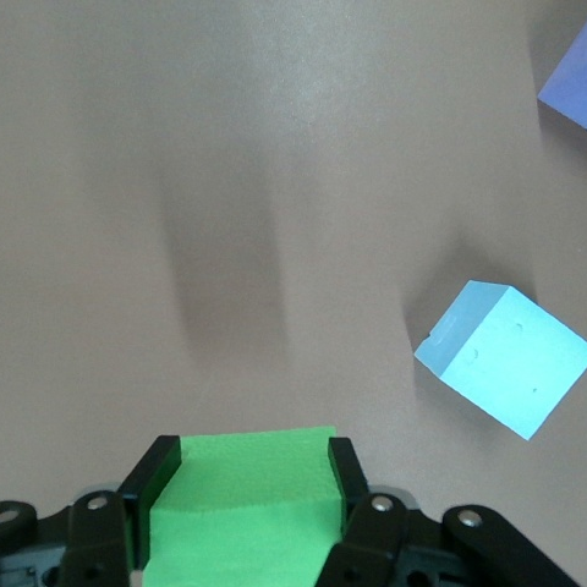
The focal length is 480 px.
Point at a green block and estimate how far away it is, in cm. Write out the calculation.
Position in the image: (236, 502)
Endpoints: (152, 506), (345, 506)
Apparent size = 345 − 152 = 193 px
True size ≈ 5.2 cm
Depth = focal length × true size / apparent size = 480 × 5.2 / 193 = 12.9 cm
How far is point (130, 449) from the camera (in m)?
0.326
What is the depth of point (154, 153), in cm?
30.6
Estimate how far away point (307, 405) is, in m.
0.318
